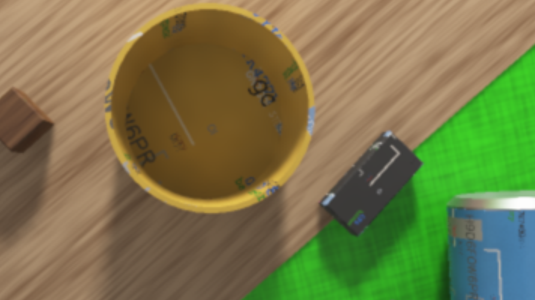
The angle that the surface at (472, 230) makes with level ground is 69 degrees.
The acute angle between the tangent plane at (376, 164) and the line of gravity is 89 degrees.
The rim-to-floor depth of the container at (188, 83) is 6 centimetres.
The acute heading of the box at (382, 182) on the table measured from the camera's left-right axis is 47 degrees.
